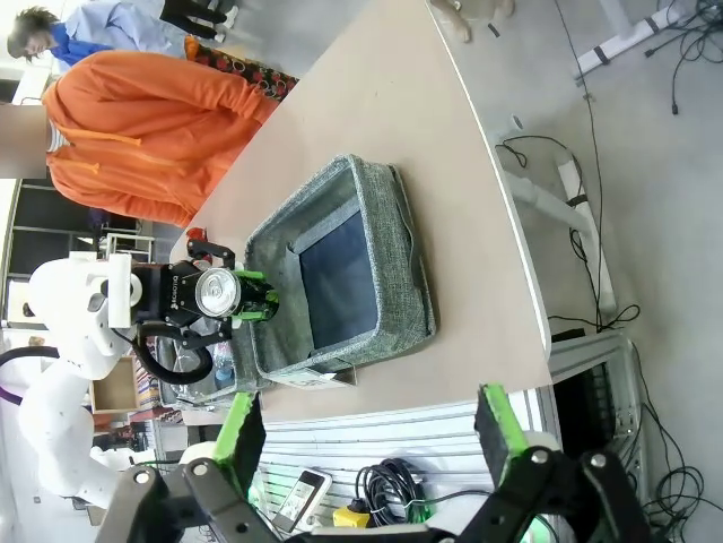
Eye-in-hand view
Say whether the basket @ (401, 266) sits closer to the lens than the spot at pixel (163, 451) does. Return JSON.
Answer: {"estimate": true}
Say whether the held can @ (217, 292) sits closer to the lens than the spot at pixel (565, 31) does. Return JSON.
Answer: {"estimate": true}
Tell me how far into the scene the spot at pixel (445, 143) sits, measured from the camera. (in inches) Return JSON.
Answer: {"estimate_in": 17.5}
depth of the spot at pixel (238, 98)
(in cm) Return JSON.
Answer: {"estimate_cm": 101.3}
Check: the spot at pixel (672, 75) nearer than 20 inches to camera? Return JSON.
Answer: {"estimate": false}
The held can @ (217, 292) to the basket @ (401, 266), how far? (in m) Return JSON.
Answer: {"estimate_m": 0.208}
